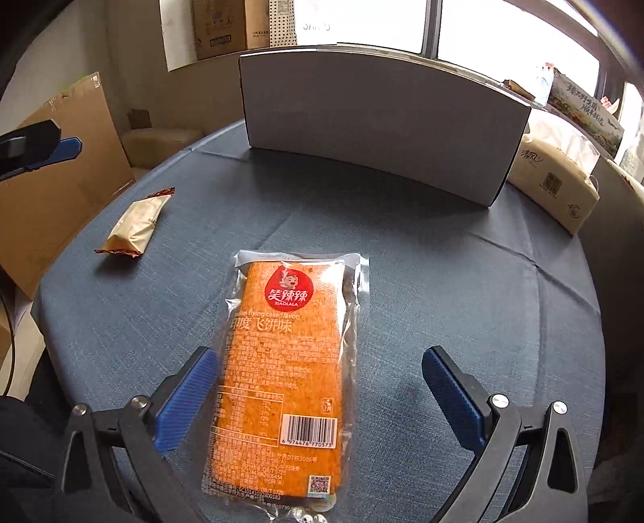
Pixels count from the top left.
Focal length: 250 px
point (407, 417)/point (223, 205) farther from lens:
Point (223, 205).
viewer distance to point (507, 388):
105 millimeters.
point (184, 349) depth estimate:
123 millimeters.
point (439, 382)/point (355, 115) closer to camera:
Point (439, 382).
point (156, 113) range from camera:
678 millimeters.
